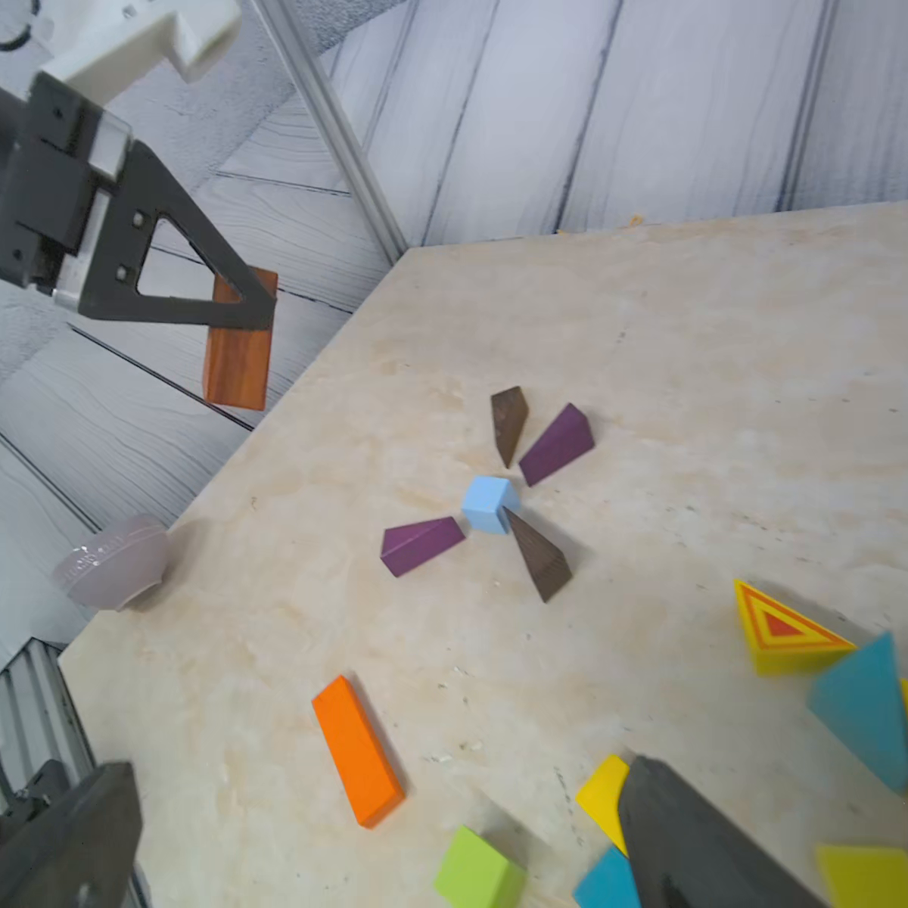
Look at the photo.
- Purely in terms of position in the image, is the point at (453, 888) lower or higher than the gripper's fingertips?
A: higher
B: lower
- B: lower
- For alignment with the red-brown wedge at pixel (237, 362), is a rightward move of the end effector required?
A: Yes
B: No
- B: No
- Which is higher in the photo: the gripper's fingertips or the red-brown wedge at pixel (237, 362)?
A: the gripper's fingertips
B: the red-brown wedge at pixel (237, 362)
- B: the red-brown wedge at pixel (237, 362)
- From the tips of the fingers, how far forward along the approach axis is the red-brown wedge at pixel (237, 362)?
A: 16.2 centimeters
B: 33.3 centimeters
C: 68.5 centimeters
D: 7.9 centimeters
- A: 16.2 centimeters
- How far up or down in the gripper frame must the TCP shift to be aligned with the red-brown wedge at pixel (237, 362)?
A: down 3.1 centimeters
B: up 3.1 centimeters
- B: up 3.1 centimeters
